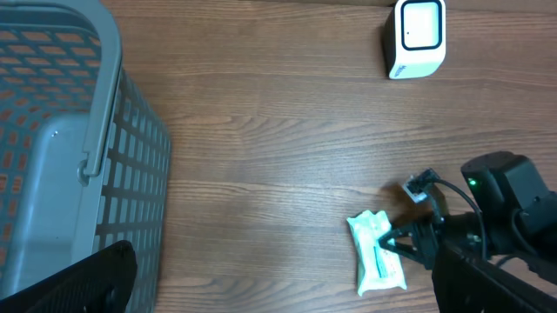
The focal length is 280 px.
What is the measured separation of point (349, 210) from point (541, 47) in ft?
1.707

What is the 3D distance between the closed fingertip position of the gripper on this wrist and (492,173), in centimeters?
33.1

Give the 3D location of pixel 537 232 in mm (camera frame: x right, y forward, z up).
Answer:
(271, 296, -80)

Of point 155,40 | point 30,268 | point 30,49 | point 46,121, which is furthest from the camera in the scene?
point 155,40

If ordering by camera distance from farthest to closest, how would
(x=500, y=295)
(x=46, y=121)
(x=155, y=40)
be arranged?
(x=155, y=40)
(x=46, y=121)
(x=500, y=295)

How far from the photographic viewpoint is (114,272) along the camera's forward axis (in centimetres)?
8.1

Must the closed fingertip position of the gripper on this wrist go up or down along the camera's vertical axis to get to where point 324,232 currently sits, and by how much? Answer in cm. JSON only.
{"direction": "down", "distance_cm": 9.6}

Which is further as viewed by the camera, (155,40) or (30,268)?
(155,40)

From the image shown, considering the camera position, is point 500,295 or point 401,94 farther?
point 401,94

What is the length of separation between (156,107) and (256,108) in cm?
18.7

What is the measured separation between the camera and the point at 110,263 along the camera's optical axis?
80 mm

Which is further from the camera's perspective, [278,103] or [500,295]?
[278,103]

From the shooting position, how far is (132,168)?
0.318 metres

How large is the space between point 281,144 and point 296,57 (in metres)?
0.178

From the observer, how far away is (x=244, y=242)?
479 millimetres

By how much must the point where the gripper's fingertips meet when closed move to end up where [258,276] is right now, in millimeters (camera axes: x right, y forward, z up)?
(-37, 373, -164)

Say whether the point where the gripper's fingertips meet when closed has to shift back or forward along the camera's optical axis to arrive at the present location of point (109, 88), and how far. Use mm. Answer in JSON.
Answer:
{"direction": "forward", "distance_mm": 138}

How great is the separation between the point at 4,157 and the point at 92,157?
13.34 inches

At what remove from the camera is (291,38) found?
0.560 m

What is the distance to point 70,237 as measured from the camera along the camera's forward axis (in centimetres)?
46.3

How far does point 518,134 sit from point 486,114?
67mm

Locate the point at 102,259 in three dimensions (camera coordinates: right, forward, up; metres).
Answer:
(-0.049, 0.077, -0.028)

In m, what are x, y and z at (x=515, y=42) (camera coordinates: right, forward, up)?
(0.477, 0.567, 0.233)

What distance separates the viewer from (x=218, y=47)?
553mm

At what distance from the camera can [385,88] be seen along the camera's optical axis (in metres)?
0.541

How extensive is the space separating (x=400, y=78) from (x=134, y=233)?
517 mm

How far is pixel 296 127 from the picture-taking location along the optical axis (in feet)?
1.714
